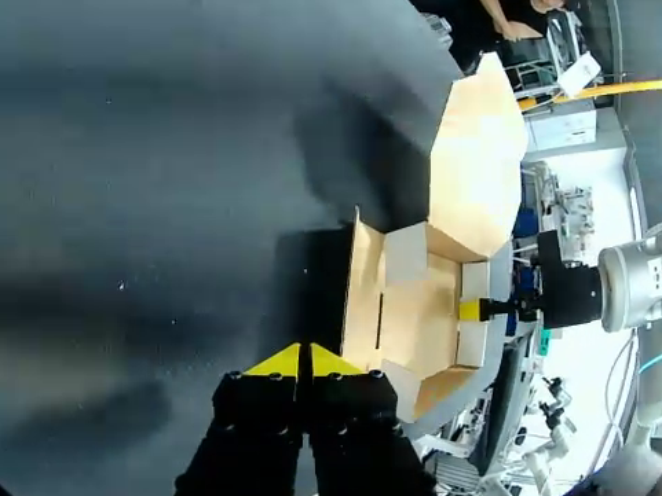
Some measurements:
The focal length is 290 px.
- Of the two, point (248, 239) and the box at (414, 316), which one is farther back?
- My answer is the box at (414, 316).
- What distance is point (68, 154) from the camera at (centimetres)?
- 7.9 centimetres, roughly.
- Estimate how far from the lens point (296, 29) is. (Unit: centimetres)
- Around 17.4 centimetres.
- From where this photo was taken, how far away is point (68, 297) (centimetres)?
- Around 7.8 centimetres.
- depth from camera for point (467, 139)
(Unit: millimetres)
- 189 millimetres from the camera.
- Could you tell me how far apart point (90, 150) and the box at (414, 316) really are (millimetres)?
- Straight line: 269 millimetres.
